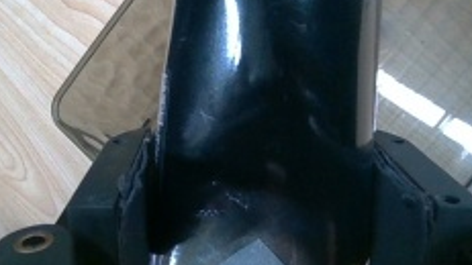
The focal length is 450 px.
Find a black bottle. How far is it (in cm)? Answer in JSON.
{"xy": [256, 227], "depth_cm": 7.8}
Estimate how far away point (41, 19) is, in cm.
31.9
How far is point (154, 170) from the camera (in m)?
0.09
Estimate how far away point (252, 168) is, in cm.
8.0
